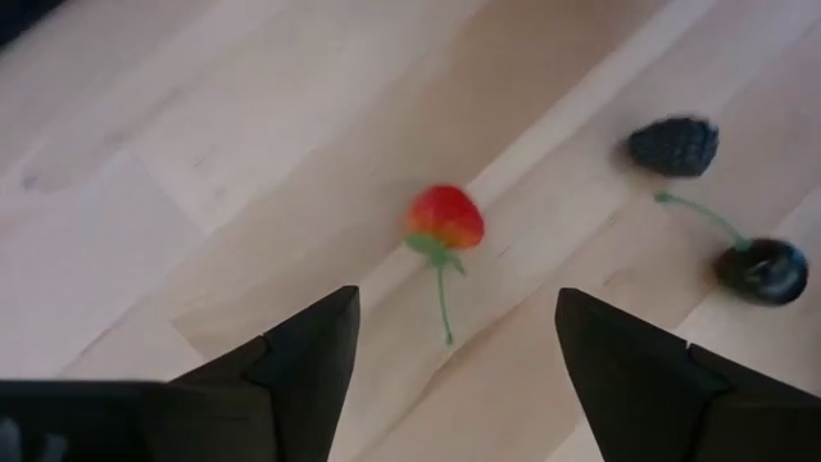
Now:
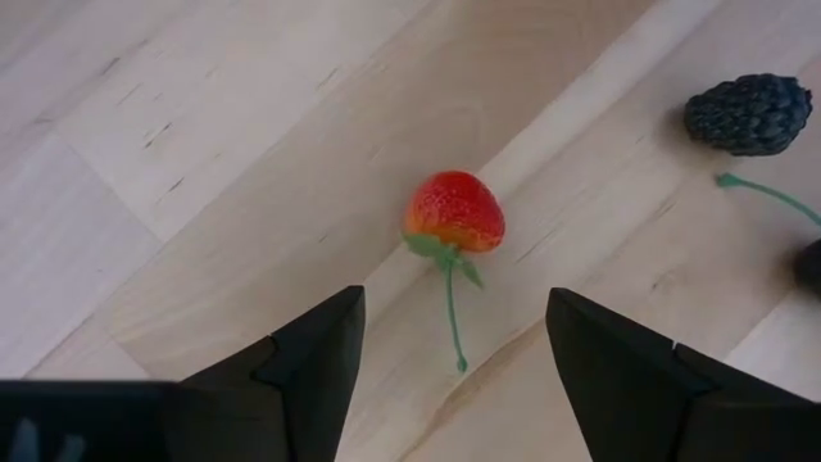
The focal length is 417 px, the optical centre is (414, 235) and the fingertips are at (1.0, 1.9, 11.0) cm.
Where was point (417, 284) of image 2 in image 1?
[413, 276]
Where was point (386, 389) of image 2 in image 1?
[385, 363]
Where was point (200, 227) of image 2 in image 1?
[237, 228]
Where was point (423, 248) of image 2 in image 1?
[420, 246]
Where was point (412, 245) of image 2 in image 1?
[410, 244]
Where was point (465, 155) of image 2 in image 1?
[454, 174]
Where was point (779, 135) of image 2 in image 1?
[696, 162]
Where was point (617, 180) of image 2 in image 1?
[576, 195]
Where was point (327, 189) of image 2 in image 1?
[341, 199]
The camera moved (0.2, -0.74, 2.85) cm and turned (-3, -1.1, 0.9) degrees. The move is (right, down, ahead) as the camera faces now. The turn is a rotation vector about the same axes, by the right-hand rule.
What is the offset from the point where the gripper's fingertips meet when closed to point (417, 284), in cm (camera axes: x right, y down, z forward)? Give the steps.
In image 1: (413, 276)
Lens distortion: small
Without the rotation = (413, 276) rotated by (3, 1.1, -0.9) degrees = (421, 254)
Shift in y = 254 - 284 = -30 px
Pixels from centre = 254 - 235 = 19 px
Depth = (focal length * move down - pixels from centre * move ahead) / shift = (417 * (-0.74) - 19 * 2.85) / (-30) = (-308.58 - 54.15) / (-30) = -362.73 / (-30) = 12.1 cm
Right of the camera = (x - centre x) * depth / focal length = (417 - 414) * 12.1 / 417 = 0.1 cm
Down from the camera = (y - centre y) * depth / focal length = (284 - 235) * 12.1 / 417 = 1.4 cm
Offset = (right, down, depth) - fingertips = (0.1, 1.4, 12.1) - (1.0, 1.9, 11.0) = (-0.9, -0.5, 1.1) cm
If I closed now, would that point be between the fingertips? maybe
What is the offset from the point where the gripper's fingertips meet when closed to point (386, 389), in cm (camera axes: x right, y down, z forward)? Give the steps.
In image 1: (385, 363)
Lens distortion: small
Without the rotation = (385, 363) rotated by (3, 1.1, -0.9) degrees = (395, 340)
Shift in y = 340 - 389 = -49 px
Pixels from centre = 340 - 235 = 105 px
Depth = (focal length * move down - pixels from centre * move ahead) / shift = (417 * (-0.74) - 105 * 2.85) / (-49) = (-308.58 - 299.25) / (-49) = -607.83 / (-49) = 12.4 cm
Right of the camera = (x - centre x) * depth / focal length = (386 - 414) * 12.4 / 417 = -0.8 cm
Down from the camera = (y - centre y) * depth / focal length = (389 - 235) * 12.4 / 417 = 4.6 cm
Offset = (right, down, depth) - fingertips = (-0.8, 4.6, 12.4) - (1.0, 1.9, 11.0) = (-1.8, 2.7, 1.4) cm
If I closed now, would that point be between the fingertips? no
